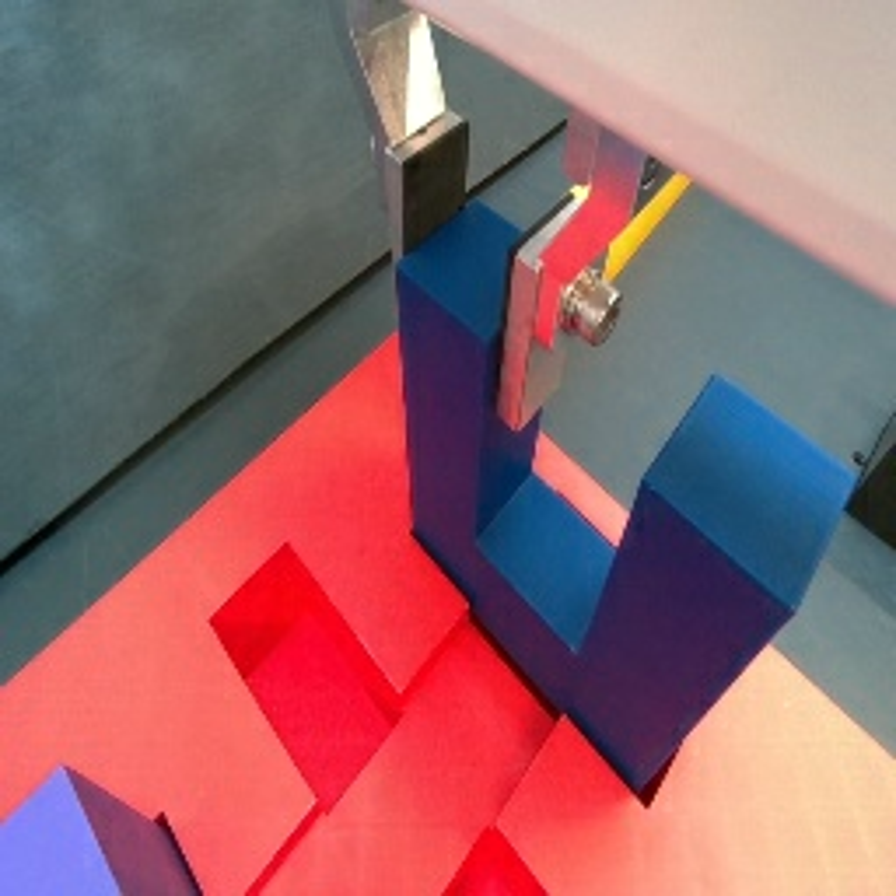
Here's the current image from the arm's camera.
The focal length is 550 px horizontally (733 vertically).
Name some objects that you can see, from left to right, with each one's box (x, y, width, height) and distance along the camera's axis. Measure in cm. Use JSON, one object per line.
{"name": "purple block", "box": [0, 766, 196, 130], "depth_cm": 11.0}
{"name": "red board", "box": [0, 343, 896, 553], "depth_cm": 22.3}

